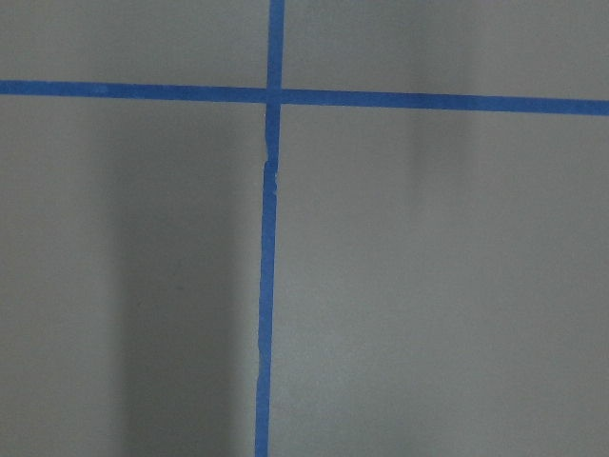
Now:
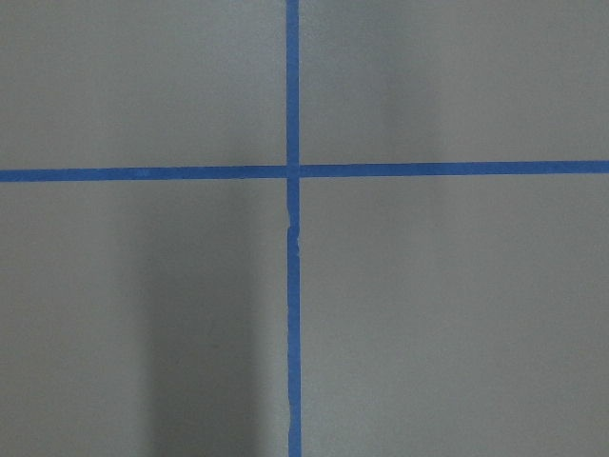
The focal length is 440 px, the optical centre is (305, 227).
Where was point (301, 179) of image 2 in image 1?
[282, 106]
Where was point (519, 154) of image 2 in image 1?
[537, 89]
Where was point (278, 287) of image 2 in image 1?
[251, 227]
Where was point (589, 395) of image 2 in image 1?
[581, 361]
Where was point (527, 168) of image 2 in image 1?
[545, 107]
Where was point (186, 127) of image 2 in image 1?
[151, 36]
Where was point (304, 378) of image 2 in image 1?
[276, 326]
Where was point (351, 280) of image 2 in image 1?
[333, 224]
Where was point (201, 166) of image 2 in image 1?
[167, 84]
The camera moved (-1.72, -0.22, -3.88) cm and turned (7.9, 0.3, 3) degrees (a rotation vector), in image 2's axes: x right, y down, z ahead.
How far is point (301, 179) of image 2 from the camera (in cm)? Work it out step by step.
In image 1: (282, 106)
Lens distortion: small
With the camera's turn undone = (282, 106) rotated by (-7.9, -0.3, -3) degrees = (276, 171)
Parallax in x = 276 - 301 = -25 px
Pixels from centre = 276 - 305 = -29 px
Depth = (focal length * move right - pixels from centre * move ahead) / parallax = (440 * (-1.72) - (-29) * (-3.88)) / (-25) = (-756.8 - 112.52) / (-25) = -869.32 / (-25) = 34.8 cm
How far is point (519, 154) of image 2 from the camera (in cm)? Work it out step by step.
In image 1: (537, 89)
Lens distortion: small
With the camera's turn undone = (537, 89) rotated by (-7.9, -0.3, -3) degrees = (520, 142)
Parallax in y = 142 - 154 = -12 px
Pixels from centre = 142 - 227 = -85 px
Depth = (focal length * move down - pixels from centre * move ahead) / parallax = (440 * (-0.22) - (-85) * (-3.88)) / (-12) = (-96.8 - 329.8) / (-12) = -426.6 / (-12) = 35.6 cm
